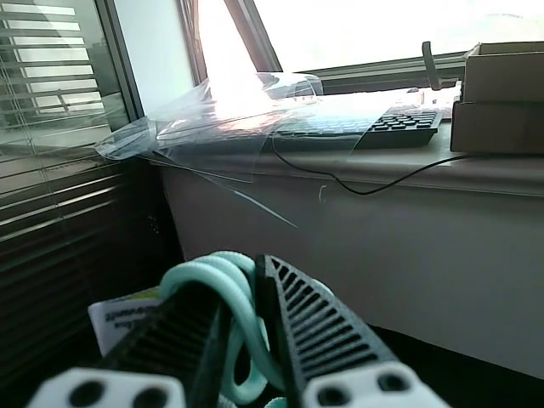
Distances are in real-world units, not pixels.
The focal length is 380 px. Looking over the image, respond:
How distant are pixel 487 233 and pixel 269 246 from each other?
34.2cm

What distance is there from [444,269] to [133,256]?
0.62 m

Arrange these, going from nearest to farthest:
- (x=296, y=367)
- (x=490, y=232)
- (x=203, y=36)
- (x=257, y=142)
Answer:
(x=296, y=367) → (x=490, y=232) → (x=257, y=142) → (x=203, y=36)

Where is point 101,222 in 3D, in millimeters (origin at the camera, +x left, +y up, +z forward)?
(332, -45, 768)

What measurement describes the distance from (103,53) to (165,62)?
0.13 m

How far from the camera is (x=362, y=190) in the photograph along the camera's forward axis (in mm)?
502

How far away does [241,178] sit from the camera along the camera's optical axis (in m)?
0.64

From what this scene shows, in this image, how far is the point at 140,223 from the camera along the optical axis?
0.83m

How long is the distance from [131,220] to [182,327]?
0.77 meters

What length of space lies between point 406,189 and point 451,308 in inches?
6.66

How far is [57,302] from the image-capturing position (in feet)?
2.36

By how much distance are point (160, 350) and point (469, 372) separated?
525 millimetres

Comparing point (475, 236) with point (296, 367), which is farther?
point (475, 236)

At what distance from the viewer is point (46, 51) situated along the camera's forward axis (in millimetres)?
672

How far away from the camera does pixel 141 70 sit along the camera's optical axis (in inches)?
31.58

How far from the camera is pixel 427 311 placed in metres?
0.52

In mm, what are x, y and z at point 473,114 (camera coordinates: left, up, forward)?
(-206, 86, 389)

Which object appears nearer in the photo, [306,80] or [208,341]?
[208,341]

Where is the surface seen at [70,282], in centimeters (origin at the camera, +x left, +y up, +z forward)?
(37.6, -15.7, 73.4)

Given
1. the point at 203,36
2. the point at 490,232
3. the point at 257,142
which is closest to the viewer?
the point at 490,232

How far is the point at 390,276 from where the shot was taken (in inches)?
21.00

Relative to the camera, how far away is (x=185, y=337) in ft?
0.31

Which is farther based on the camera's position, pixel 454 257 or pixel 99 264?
pixel 99 264
